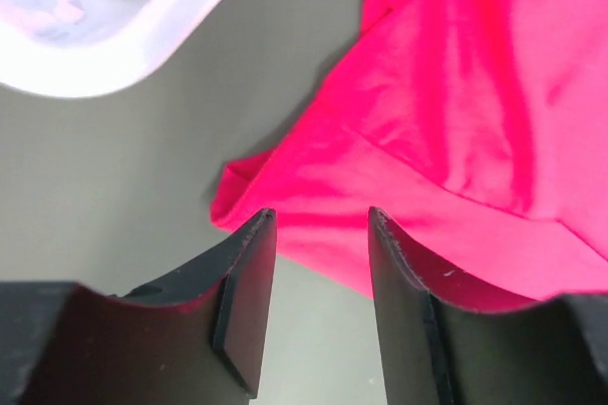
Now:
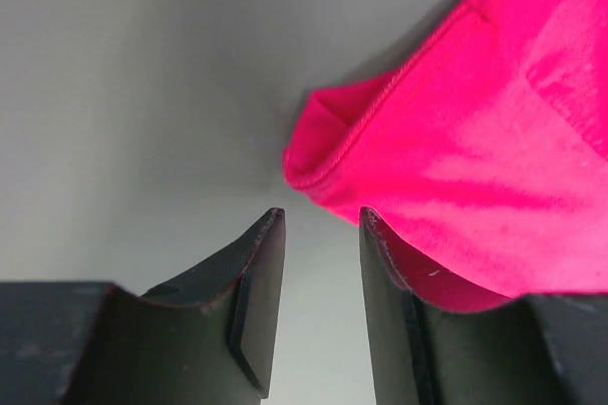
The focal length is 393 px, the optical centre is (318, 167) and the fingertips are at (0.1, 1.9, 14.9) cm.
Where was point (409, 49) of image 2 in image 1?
[283, 132]
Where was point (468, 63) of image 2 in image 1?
[324, 135]
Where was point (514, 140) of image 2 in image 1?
[372, 181]
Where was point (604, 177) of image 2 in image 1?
[447, 201]
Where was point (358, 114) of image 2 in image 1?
[255, 175]
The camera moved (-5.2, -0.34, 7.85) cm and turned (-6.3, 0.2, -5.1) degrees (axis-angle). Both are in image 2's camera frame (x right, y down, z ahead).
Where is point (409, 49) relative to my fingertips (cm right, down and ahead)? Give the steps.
Same point in image 1: (283, 132)
Lens distortion: small
Corrected for the turn = (283, 132) rotated by (6.3, -0.2, 5.1) degrees = (286, 85)
Parallax in x = 286 - 409 = -123 px
Pixels from centre = 286 - 318 = -32 px
Depth = (focal length · move right - pixels from centre · move ahead) / parallax = (393 · (-5.2) - (-32) · 7.85) / (-123) = (-2043.6 - (-251.2)) / (-123) = -1792.4 / (-123) = 14.6 cm
Right of the camera = (x - centre x) · depth / focal length = (409 - 318) · 14.6 / 393 = 3.4 cm
Down from the camera = (y - centre y) · depth / focal length = (49 - 167) · 14.6 / 393 = -4.4 cm
Offset = (right, down, depth) - fingertips = (3.4, -4.4, 14.6) - (0.1, 1.9, 14.9) = (3.3, -6.3, -0.3) cm
Between the fingers? no
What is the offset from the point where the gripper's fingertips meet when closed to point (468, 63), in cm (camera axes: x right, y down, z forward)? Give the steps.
Same point in image 1: (324, 135)
Lens distortion: small
Corrected for the turn = (324, 135) rotated by (6.3, -0.2, 5.1) degrees = (328, 92)
Parallax in x = 328 - 468 = -140 px
Pixels from centre = 328 - 318 = 10 px
Depth = (focal length · move right - pixels from centre · move ahead) / parallax = (393 · (-5.2) - 10 · 7.85) / (-140) = (-2043.6 - 78.5) / (-140) = -2122.1 / (-140) = 15.2 cm
Right of the camera = (x - centre x) · depth / focal length = (468 - 318) · 15.2 / 393 = 5.8 cm
Down from the camera = (y - centre y) · depth / focal length = (63 - 167) · 15.2 / 393 = -4.0 cm
Offset = (right, down, depth) - fingertips = (5.8, -4.0, 15.2) - (0.1, 1.9, 14.9) = (5.7, -5.9, 0.3) cm
Between the fingers? no
